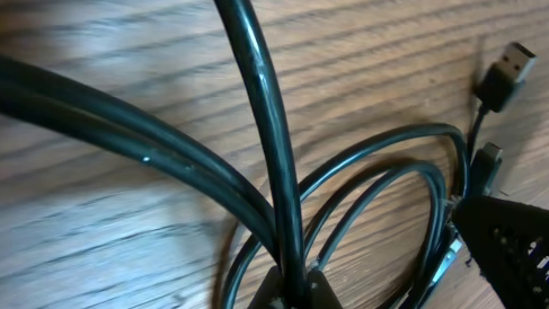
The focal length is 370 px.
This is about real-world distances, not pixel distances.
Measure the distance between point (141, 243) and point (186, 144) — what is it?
0.118 feet

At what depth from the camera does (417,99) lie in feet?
0.475

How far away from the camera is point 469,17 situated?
0.143 metres

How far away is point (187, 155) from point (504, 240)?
13.2 cm

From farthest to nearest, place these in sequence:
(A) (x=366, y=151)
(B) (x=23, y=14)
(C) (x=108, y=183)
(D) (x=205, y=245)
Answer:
(A) (x=366, y=151)
(D) (x=205, y=245)
(C) (x=108, y=183)
(B) (x=23, y=14)

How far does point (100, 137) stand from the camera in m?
0.079

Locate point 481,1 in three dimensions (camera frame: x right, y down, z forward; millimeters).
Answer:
(85, -62, 143)

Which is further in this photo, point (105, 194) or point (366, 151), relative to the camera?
point (366, 151)

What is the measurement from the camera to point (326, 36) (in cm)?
11.0

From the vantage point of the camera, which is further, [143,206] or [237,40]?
[143,206]

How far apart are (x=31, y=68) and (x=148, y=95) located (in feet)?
0.078

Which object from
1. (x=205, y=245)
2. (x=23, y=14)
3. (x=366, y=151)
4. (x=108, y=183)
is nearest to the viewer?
(x=23, y=14)

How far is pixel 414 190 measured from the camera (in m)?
0.169

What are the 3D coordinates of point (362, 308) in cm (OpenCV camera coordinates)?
(4.6, 8.0, 18.7)

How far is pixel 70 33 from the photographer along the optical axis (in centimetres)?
7.8

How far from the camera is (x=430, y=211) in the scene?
0.186 meters

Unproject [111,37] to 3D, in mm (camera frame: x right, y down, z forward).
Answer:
(-35, -25, 82)

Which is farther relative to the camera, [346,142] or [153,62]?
[346,142]

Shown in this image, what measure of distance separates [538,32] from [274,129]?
0.174 m

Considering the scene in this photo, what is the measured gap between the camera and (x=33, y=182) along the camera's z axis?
0.279 ft

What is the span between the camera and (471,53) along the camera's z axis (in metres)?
0.152

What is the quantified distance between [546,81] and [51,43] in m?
0.240

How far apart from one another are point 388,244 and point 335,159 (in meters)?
0.070
